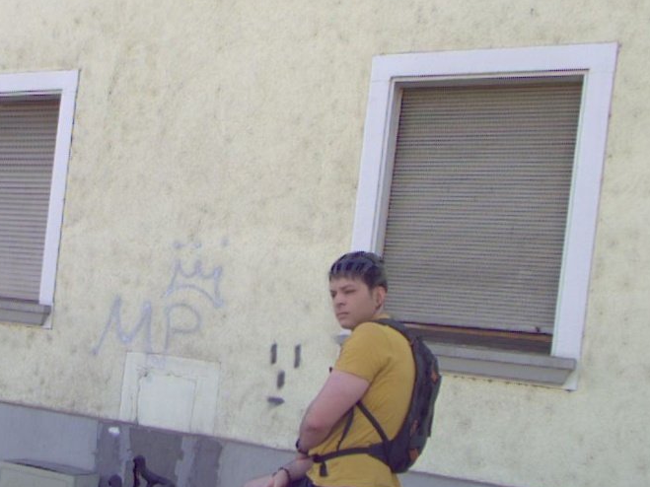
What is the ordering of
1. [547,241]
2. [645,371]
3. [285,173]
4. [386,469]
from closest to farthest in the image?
[386,469], [645,371], [547,241], [285,173]

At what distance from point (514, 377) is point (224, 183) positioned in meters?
2.50

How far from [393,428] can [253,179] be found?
4.07m

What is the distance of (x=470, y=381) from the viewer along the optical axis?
6547mm

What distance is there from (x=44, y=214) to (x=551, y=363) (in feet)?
14.0

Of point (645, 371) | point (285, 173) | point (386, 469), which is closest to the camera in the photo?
point (386, 469)

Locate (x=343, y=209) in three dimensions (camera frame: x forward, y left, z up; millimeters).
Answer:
(7147, -107, 224)

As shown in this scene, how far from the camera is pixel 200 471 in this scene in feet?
23.4

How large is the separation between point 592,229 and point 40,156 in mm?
4444

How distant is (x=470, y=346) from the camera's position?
6.90m

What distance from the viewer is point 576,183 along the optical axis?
6694 millimetres

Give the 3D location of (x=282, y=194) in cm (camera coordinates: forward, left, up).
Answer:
(733, 33, 34)

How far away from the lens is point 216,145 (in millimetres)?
7538

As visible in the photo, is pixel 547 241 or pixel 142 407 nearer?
pixel 547 241

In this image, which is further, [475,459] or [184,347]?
[184,347]

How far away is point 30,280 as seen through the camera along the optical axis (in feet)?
26.7

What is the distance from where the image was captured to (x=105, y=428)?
24.4 feet

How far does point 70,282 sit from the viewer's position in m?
7.82

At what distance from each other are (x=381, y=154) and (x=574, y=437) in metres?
2.20

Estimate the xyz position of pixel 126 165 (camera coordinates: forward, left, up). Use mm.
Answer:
(7771, 1584, 620)

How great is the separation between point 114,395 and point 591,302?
11.4ft

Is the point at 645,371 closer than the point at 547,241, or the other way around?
the point at 645,371

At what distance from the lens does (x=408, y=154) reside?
7262mm
